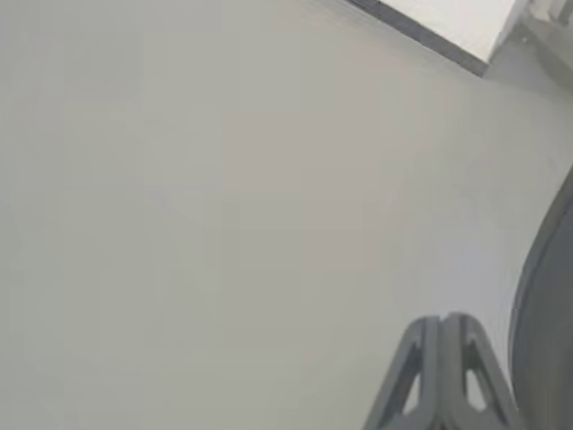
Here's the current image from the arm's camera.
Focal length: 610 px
the spot at (74, 295) observed depth:
66.2 cm
distance from camera to the spot at (52, 428):
55.6 cm
camera depth of the spot at (397, 250):
87.1 cm
the spot at (404, 213) rearward offset from the spot at (78, 319):
30.2 cm
Euclidean distance the spot at (43, 375) to the spot at (74, 295):
9.3 cm
more remote of the spot at (43, 375) and the spot at (556, 87):
the spot at (556, 87)
measured distance the spot at (556, 87) to the spot at (78, 319):
149.5 cm
d(the spot at (404, 213), the spot at (52, 428)):
56.2 cm
